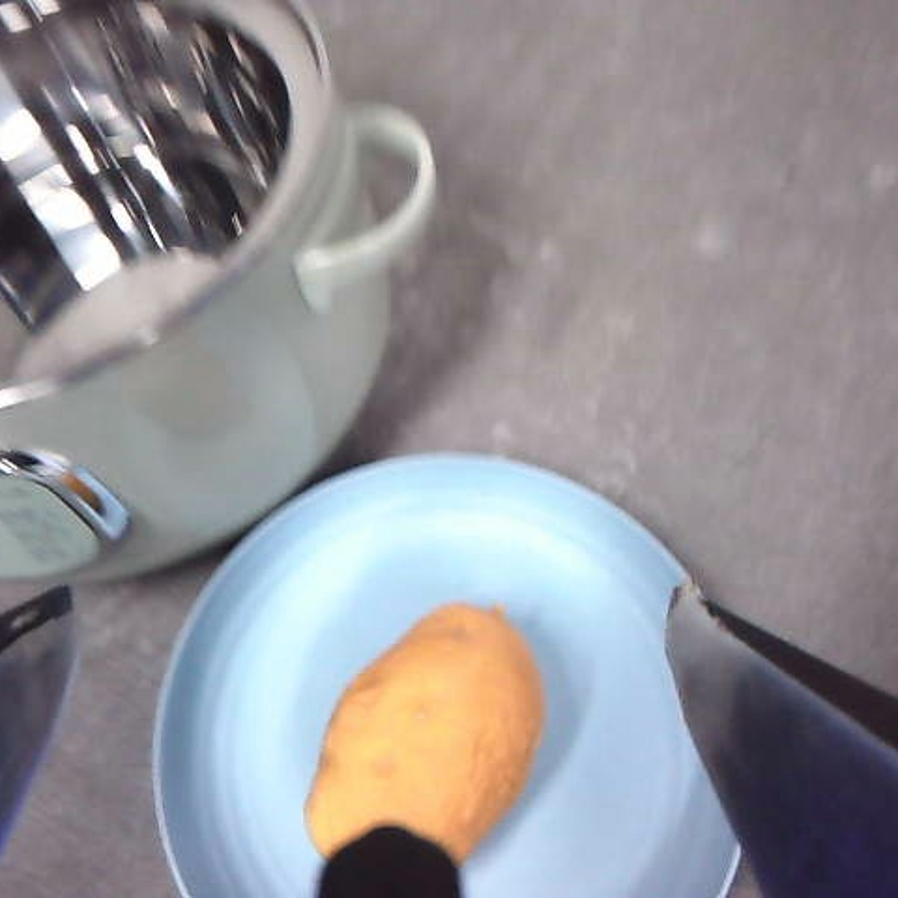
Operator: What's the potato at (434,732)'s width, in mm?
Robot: About 63 millimeters across.
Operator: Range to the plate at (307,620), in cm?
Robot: Its depth is about 33.4 centimeters.
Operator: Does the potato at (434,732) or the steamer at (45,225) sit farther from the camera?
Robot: It would be the steamer.
